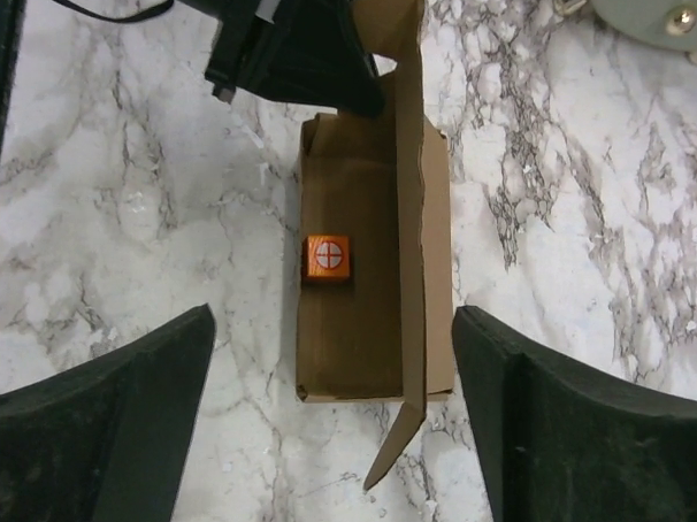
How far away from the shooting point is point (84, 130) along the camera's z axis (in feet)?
1.049

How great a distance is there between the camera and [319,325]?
0.325 meters

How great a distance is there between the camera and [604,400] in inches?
2.78

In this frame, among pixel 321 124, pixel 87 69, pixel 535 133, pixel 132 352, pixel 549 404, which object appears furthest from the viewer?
pixel 535 133

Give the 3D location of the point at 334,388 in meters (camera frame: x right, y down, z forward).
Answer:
(-0.010, 0.089, 0.317)

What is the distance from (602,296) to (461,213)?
5.64 inches

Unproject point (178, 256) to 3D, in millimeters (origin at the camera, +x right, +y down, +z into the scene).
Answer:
(-119, -3, 319)

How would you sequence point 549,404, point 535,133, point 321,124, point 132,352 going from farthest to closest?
1. point 535,133
2. point 321,124
3. point 132,352
4. point 549,404

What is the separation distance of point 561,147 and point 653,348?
0.192 meters

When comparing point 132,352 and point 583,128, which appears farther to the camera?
point 583,128

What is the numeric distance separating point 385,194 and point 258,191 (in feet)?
0.320

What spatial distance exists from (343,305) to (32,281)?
8.21 inches

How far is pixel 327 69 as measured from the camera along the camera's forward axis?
0.771 ft

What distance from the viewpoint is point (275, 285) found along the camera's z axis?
32.9 cm

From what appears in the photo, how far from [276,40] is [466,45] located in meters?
0.252

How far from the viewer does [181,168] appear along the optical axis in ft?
1.080

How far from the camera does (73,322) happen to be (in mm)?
299

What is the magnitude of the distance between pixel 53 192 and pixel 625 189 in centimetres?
46.5

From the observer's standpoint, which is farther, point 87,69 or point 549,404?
point 87,69

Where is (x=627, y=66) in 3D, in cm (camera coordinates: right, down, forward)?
(27.0, -18.8, 42.9)

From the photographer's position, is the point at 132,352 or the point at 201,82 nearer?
the point at 132,352

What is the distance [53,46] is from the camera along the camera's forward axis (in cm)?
32.5

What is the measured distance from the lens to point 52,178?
0.311m
